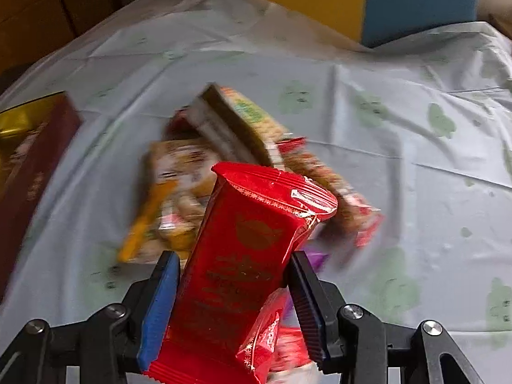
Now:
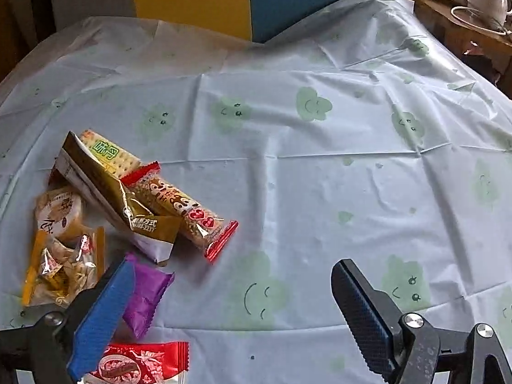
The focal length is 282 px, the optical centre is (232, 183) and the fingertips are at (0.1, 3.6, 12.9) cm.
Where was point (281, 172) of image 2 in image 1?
[416, 177]
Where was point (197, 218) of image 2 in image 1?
[353, 204]
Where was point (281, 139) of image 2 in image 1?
[416, 146]
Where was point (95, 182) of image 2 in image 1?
[242, 142]
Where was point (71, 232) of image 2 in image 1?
[202, 189]
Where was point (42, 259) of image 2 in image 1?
[159, 212]
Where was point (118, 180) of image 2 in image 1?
[270, 145]
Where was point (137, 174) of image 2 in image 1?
[285, 145]
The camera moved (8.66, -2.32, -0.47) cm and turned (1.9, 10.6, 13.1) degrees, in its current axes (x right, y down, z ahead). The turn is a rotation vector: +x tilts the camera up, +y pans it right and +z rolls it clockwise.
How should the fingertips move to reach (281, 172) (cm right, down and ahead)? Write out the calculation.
In image 1: (416, 177)
Lens distortion: too large to triangulate
Depth ~ 27.5 cm
Right of the camera = (x - centre x) * depth / focal length = (281 - 232) * 27.5 / 282 = 4.8 cm
Down from the camera = (y - centre y) * depth / focal length = (172 - 183) * 27.5 / 282 = -1.1 cm
Offset = (right, down, depth) - fingertips = (4.8, -1.1, 27.5) - (0.1, 3.6, 12.9) = (4.7, -4.7, 14.6) cm
Between the fingers? no
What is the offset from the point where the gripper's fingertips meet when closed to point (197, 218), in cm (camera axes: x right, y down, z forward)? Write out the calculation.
In image 1: (353, 204)
Lens distortion: too large to triangulate
Depth ~ 22.4 cm
Right of the camera = (x - centre x) * depth / focal length = (197 - 232) * 22.4 / 282 = -2.8 cm
Down from the camera = (y - centre y) * depth / focal length = (218 - 183) * 22.4 / 282 = 2.8 cm
Offset = (right, down, depth) - fingertips = (-2.8, 2.8, 22.4) - (0.1, 3.6, 12.9) = (-2.9, -0.8, 9.5) cm
Between the fingers? no
